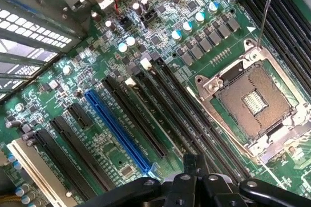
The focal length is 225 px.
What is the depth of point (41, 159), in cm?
21.1
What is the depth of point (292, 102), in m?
0.21
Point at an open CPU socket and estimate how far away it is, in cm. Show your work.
Pixel: (254, 98)
Opposite edges: (226, 67), (287, 144)
Apparent span = √((287 - 226)² + (144 - 67)²) = 98 px
Real span ≈ 8.9 cm
Depth = focal length × real span / apparent span = 225 × 8.9 / 98 = 20.4 cm
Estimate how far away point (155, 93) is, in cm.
20.5
